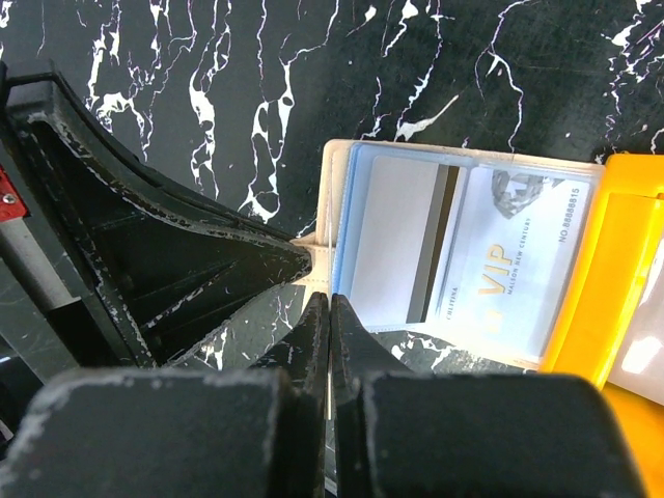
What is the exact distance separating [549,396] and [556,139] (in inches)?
7.62

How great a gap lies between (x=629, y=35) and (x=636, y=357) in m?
0.143

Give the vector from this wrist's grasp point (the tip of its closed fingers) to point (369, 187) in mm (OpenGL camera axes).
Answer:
(17, 49, -36)

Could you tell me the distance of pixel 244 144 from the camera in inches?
10.18

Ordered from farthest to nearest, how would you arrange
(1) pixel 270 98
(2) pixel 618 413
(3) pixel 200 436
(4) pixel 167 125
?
1. (4) pixel 167 125
2. (1) pixel 270 98
3. (2) pixel 618 413
4. (3) pixel 200 436

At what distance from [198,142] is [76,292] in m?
0.183

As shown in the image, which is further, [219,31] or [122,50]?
[122,50]

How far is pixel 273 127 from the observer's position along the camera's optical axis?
0.815ft

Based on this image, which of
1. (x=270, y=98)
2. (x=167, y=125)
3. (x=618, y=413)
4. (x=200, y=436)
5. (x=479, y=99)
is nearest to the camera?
(x=200, y=436)

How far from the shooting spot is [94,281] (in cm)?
11.8

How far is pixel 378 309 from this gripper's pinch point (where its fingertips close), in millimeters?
65

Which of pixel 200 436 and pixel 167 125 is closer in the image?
pixel 200 436

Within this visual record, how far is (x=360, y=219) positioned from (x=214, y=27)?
0.542ft

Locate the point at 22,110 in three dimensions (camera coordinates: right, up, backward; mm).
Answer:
(-70, 32, -90)

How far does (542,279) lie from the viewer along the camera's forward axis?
7.42 inches

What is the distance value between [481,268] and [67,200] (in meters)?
0.174

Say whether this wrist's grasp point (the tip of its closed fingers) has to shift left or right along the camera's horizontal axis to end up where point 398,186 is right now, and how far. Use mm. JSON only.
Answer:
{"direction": "right", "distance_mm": 31}

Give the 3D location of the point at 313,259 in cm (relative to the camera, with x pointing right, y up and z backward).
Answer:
(-1.0, -0.3, -19.0)

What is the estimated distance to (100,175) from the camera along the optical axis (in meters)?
0.105

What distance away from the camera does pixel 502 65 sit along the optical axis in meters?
0.195

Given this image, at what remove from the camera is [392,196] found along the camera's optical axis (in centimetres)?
19.2

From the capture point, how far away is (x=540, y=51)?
0.619 feet

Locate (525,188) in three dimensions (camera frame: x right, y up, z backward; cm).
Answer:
(8.8, 3.0, -18.7)

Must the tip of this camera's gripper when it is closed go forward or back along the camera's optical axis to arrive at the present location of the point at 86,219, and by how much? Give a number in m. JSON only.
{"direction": "back", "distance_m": 0.037}

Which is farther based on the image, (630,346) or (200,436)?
(630,346)

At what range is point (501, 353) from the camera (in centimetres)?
20.3

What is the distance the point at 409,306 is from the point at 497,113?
10.8 centimetres
